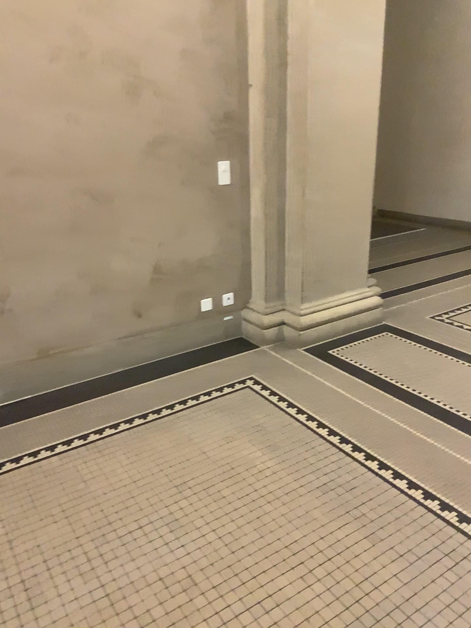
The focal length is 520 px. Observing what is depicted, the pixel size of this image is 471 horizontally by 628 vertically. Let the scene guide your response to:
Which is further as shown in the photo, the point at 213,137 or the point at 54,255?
the point at 213,137

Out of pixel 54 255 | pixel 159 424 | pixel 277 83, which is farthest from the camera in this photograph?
pixel 277 83

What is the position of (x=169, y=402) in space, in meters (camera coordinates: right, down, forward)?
(-0.36, 0.53, 2.91)

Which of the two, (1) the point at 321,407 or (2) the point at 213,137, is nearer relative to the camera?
(1) the point at 321,407

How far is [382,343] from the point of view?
11.7 ft

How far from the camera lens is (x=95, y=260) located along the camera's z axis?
3.06 metres

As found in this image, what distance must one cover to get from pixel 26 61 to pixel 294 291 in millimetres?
2059

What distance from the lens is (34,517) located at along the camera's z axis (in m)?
2.07

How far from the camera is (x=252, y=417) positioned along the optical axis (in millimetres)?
2746

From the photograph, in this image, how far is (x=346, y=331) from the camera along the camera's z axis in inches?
148

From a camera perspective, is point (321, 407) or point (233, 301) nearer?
point (321, 407)

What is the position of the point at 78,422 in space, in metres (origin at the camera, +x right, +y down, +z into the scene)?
(-0.82, 0.60, 2.72)

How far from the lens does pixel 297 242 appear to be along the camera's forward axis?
3426mm

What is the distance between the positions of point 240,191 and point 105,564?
7.92 feet

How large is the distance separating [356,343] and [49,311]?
2.00 m

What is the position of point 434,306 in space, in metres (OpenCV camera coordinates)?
(1.62, 0.00, 4.22)

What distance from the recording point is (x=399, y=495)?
2127 mm

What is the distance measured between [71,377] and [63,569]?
1.48 m

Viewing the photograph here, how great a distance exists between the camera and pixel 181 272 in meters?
3.41

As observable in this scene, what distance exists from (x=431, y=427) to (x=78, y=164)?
91.1 inches

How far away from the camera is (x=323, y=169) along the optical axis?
3389 mm

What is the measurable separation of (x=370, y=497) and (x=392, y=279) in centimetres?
307

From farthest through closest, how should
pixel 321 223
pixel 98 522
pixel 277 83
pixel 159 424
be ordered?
pixel 321 223 → pixel 277 83 → pixel 159 424 → pixel 98 522
